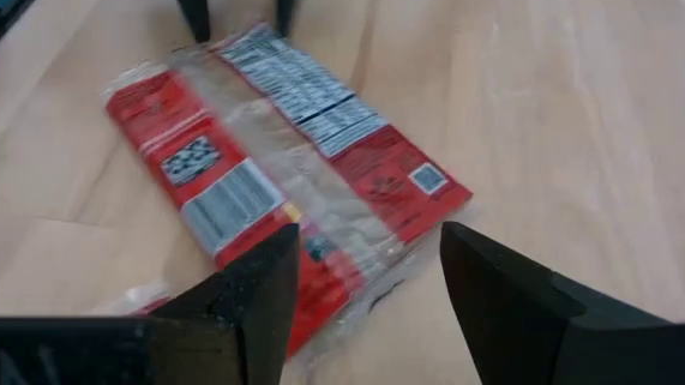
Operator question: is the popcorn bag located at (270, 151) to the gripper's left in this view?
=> yes
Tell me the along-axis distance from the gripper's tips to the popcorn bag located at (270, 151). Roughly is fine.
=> About 0.07 m along the axis.
